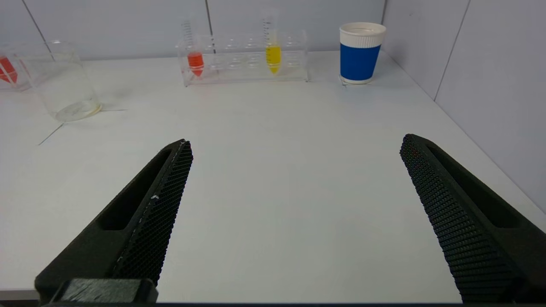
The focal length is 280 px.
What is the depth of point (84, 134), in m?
0.406
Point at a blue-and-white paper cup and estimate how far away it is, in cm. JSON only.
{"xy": [361, 34], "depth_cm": 44.4}
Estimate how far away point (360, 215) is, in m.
0.272
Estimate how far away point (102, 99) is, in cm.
50.1
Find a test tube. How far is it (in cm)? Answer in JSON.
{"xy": [270, 14], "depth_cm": 62.6}
